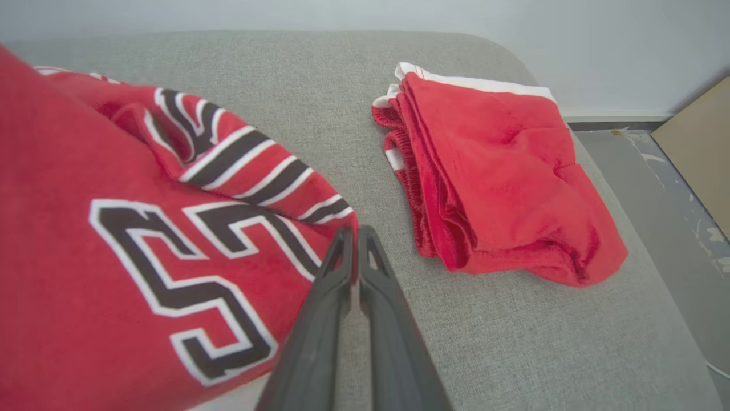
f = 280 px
<question>Which of the two, pixel <440, 278> or pixel <664, 77>, is further from the camera?</question>
<answer>Pixel <664, 77>.</answer>
<question>How far away from the viewer does pixel <247, 95> sit (m)?</question>
<answer>About 0.221 metres.</answer>
<question>Tell me the distance from the viewpoint to pixel <423, 44>. Give it in m.</question>
<answer>About 0.308 metres.</answer>
<question>Is pixel <428, 277> less than 0.4 metres away from where the picture was taken?</question>
<answer>Yes.</answer>
